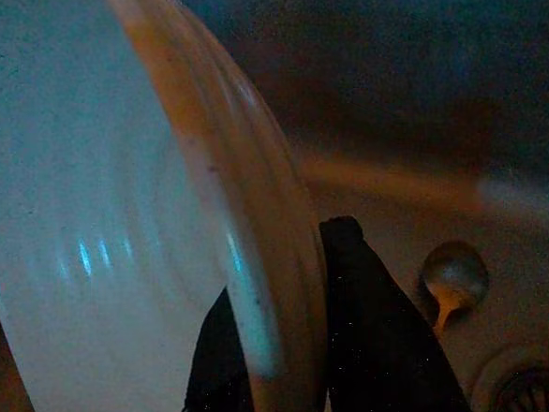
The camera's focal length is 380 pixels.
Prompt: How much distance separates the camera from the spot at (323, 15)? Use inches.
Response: The depth is 10.2in.

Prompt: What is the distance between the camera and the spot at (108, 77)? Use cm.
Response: That's 12.3cm.

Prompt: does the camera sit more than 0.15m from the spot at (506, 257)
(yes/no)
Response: Yes.

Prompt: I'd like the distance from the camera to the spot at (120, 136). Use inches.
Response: About 5.4in from the camera.

